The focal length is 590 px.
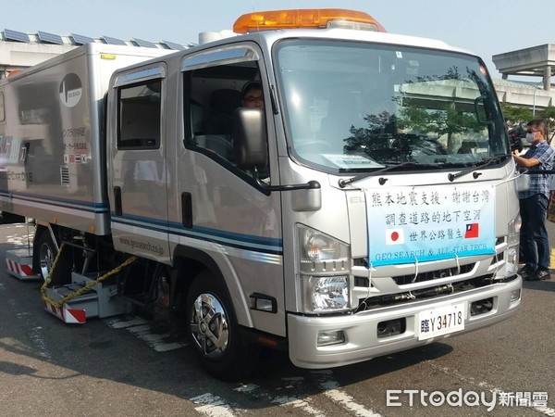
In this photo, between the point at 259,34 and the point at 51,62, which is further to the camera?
the point at 51,62

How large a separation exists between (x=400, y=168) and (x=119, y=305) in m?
3.68

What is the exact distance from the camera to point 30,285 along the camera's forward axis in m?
7.91

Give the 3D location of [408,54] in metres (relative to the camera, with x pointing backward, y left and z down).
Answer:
(-4.11, -0.91, -1.07)

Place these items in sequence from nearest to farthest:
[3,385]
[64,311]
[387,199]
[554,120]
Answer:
1. [387,199]
2. [3,385]
3. [64,311]
4. [554,120]

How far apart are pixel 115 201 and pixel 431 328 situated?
9.88ft

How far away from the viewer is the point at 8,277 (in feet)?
27.8

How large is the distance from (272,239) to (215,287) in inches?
32.3

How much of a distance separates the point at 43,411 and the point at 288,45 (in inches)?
114

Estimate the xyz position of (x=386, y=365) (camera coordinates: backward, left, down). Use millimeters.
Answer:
(-4531, -830, 1198)

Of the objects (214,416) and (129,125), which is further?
(129,125)

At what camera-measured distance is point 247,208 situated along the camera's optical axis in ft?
12.3

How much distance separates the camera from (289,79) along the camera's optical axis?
3592 mm

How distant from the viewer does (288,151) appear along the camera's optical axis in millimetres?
3477

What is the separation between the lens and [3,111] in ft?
25.6

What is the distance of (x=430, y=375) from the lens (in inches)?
171

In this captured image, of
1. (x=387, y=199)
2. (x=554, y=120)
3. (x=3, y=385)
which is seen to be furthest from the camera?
(x=554, y=120)

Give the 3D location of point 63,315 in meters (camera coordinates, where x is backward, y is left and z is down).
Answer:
(-5.95, 2.15, 1.07)

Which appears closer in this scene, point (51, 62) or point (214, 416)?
point (214, 416)

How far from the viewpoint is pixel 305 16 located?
417 centimetres

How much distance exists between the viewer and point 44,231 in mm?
7465

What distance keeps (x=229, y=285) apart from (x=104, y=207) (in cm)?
208

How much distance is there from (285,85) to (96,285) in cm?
345
